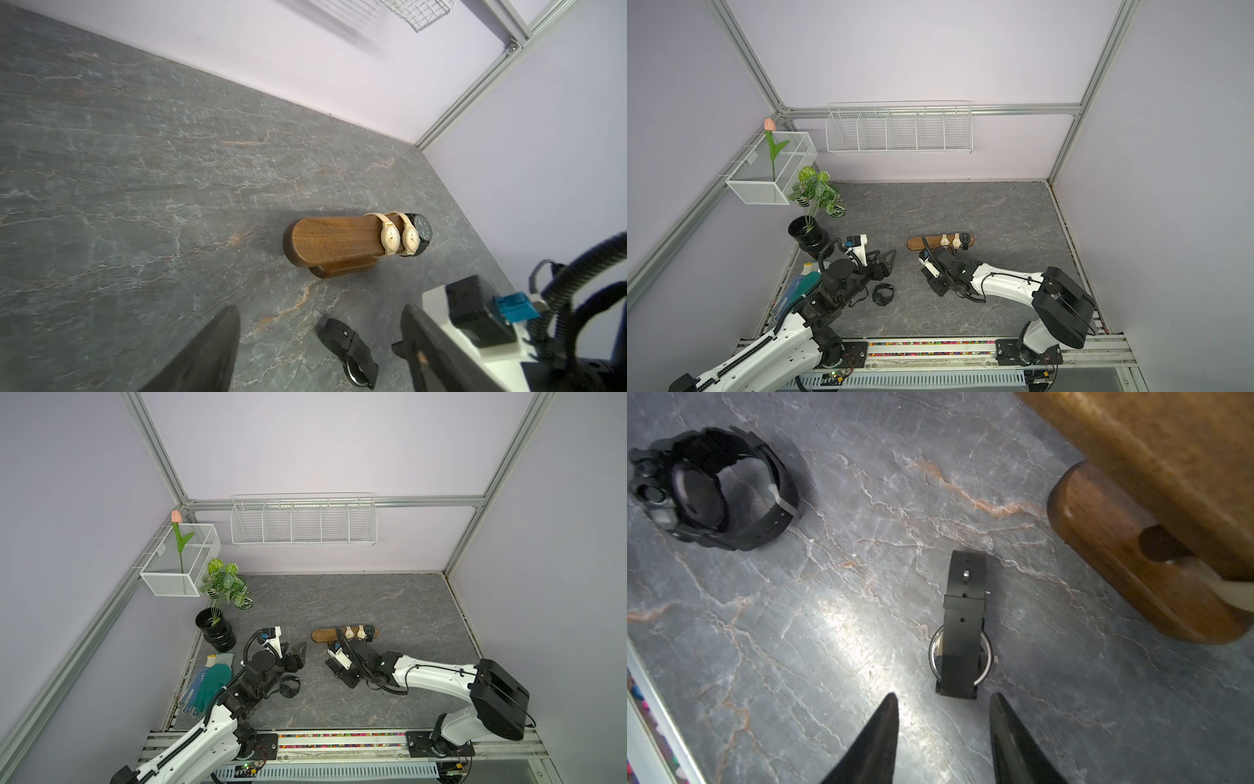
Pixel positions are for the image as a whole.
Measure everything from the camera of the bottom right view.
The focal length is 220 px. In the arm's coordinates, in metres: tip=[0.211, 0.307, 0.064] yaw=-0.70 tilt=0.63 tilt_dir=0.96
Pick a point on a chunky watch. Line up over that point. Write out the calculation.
Chunky watch: pixel (694, 490)
Where the gripper would land: (946, 689)
Offset right in the picture ≈ -0.157 m
Offset up in the picture ≈ 0.107 m
Picture right, in the arm's axes = (cos(yaw), sin(yaw)) = (cos(-0.70), sin(-0.70)) = (0.765, -0.644)
Picture up, in the arm's axes = (-sin(yaw), cos(yaw)) = (0.644, 0.765)
Move = offset right × picture right + offset up × picture up = -0.157 × (0.765, -0.644) + 0.107 × (0.644, 0.765) = (-0.051, 0.183) m
Target = tip + move = (0.211, 0.307) + (-0.051, 0.183) = (0.160, 0.490) m
Length of the move = √((-0.051)² + 0.183²) = 0.190 m
Lined up to begin with (within 0.02 m)? 0.190 ≥ 0.02, so no
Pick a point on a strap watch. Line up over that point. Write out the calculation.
Strap watch: pixel (963, 629)
Where the gripper would land: (946, 689)
Offset right in the picture ≈ 0.009 m
Offset up in the picture ≈ 0.031 m
Picture right, in the arm's axes = (cos(yaw), sin(yaw)) = (cos(-0.70), sin(-0.70)) = (0.765, -0.644)
Picture up, in the arm's axes = (-sin(yaw), cos(yaw)) = (0.644, 0.765)
Move = offset right × picture right + offset up × picture up = 0.009 × (0.765, -0.644) + 0.031 × (0.644, 0.765) = (0.027, 0.018) m
Target = tip + move = (0.211, 0.307) + (0.027, 0.018) = (0.238, 0.325) m
Length of the move = √(0.027² + 0.018²) = 0.032 m
Lined up to begin with (within 0.02 m)? 0.032 ≥ 0.02, so no
